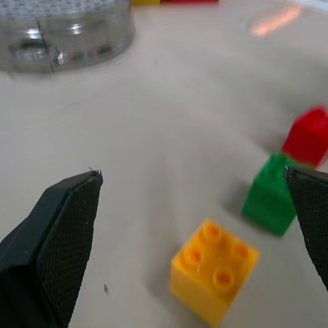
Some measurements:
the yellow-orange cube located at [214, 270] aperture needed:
2.9 cm
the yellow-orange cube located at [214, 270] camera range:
11.4 cm
